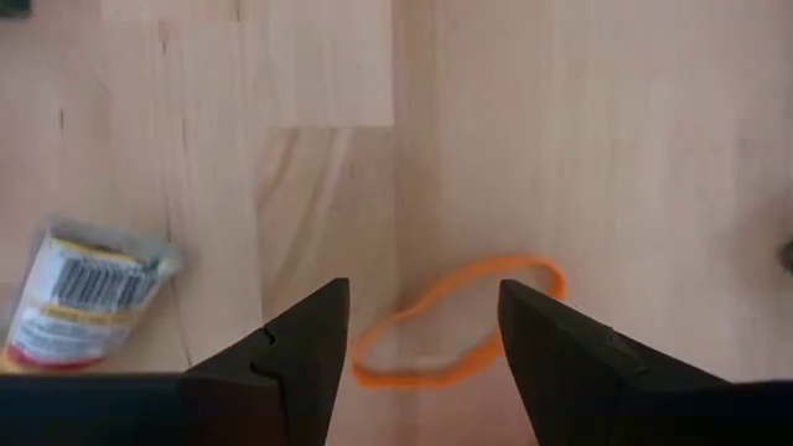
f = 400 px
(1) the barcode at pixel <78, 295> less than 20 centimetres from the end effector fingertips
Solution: yes
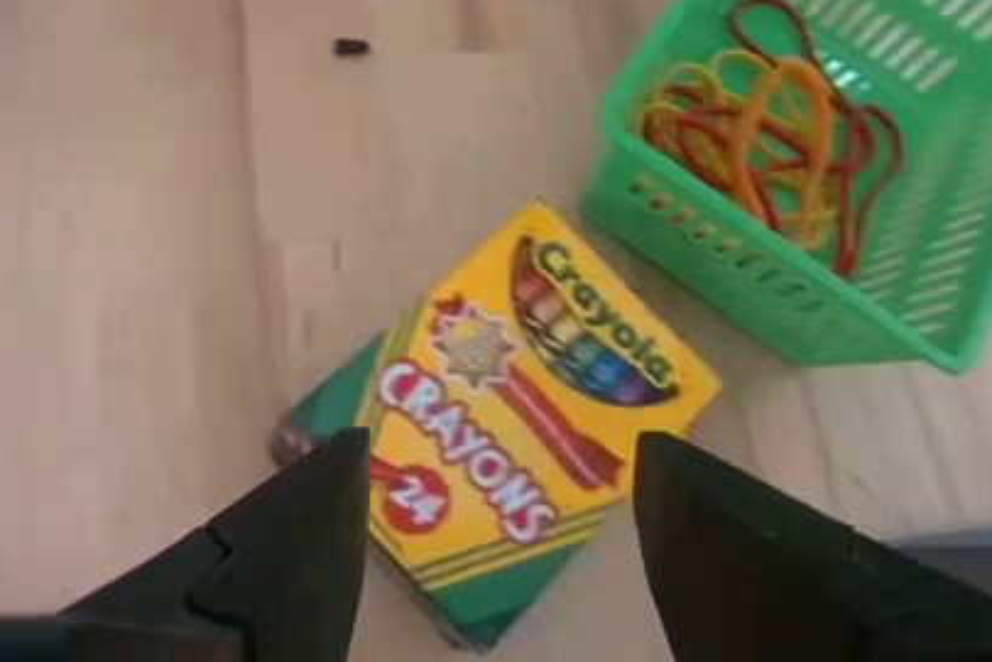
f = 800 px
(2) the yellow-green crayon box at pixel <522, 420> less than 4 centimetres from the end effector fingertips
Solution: no
